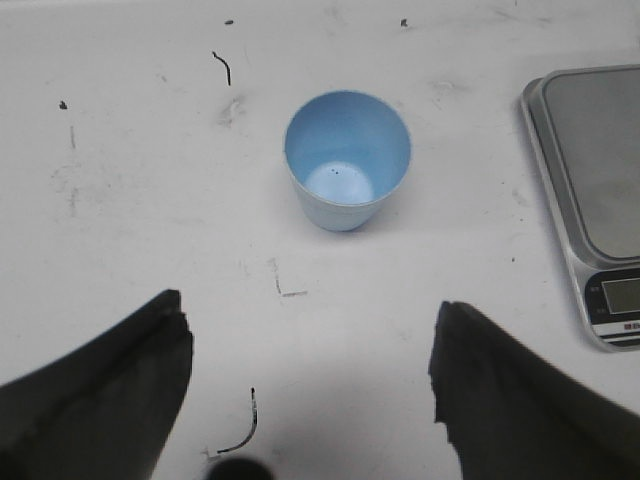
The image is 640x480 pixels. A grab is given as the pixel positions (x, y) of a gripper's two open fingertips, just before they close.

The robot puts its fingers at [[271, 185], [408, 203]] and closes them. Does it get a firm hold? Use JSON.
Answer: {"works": true}

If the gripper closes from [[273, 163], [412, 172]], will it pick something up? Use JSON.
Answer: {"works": true}

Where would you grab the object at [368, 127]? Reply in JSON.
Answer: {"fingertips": [[275, 153], [412, 178]]}

